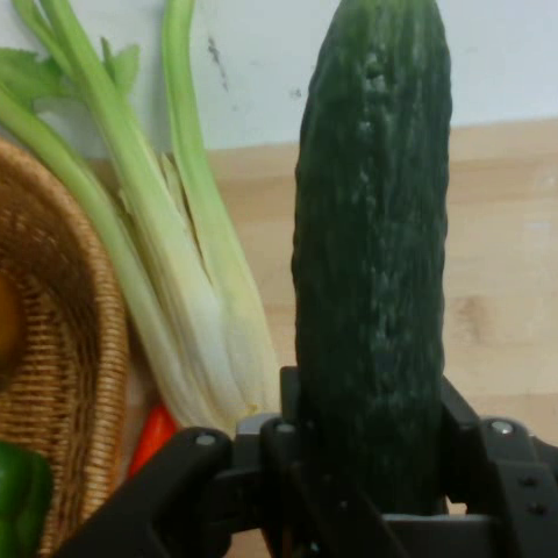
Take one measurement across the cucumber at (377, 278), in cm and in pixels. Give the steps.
True span ≈ 2.9 cm
Opposite edges: (293, 277), (442, 279)
Span in pixels = √((442 − 293)² + (279 − 277)²) = 149 px
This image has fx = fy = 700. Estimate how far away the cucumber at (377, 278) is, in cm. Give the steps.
Depth = focal length × true span / span in pixels = 700 × 2.9 / 149 = 13.6 cm
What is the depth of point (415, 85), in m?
0.129
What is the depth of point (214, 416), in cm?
30.9
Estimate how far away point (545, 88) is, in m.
0.384
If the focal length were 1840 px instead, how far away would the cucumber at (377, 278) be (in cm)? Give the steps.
Depth = focal length × true span / span in pixels = 1840 × 2.9 / 149 = 35.8 cm
